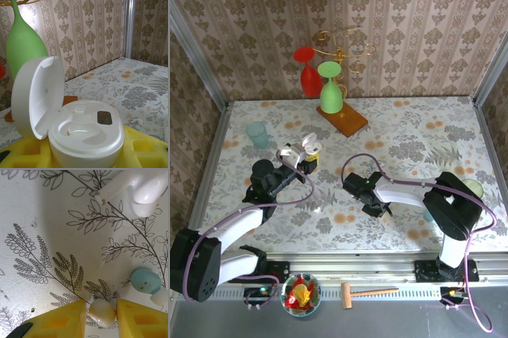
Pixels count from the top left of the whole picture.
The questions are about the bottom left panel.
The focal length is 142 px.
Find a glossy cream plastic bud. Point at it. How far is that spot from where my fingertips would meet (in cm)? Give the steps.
Where the fingertips would meet: pixel (101, 306), depth ≈ 9.3 cm
Glossy cream plastic bud: pixel (101, 311), depth ≈ 8.7 cm
Forward = object depth - fingertip depth = 8.7 - 9.3 = -0.6 cm
Right of the fingertips ≈ 0.0 cm
Down from the fingertips ≈ 0.1 cm
Distance = sqrt(forward^2 + right^2 + down^2) = sqrt((-0.6)^2 + 0.0^2 + 0.1^2) = 0.6 cm
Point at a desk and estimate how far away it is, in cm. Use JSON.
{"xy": [37, 219], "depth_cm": 6.1}
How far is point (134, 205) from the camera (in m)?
0.071
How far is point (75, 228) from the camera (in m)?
0.069
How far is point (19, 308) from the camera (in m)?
0.079
